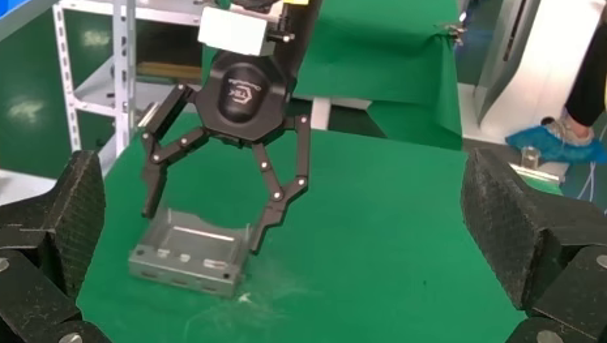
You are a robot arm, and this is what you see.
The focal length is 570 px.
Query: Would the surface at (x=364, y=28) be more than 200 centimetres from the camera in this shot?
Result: No.
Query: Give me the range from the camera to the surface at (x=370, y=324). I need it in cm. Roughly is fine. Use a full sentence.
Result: The camera sees the surface at (x=370, y=324) at a depth of 53 centimetres.
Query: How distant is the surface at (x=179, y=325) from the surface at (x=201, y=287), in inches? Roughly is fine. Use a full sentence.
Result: Going straight from the surface at (x=201, y=287) to the surface at (x=179, y=325) covers 2 inches.
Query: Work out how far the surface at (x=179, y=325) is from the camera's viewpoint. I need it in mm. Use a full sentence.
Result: In camera coordinates, the surface at (x=179, y=325) has a depth of 487 millimetres.
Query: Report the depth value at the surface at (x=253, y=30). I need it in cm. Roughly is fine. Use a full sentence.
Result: In this image, the depth of the surface at (x=253, y=30) is roughly 38 centimetres.
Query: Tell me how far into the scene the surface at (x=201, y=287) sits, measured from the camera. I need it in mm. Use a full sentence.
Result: In camera coordinates, the surface at (x=201, y=287) has a depth of 522 millimetres.
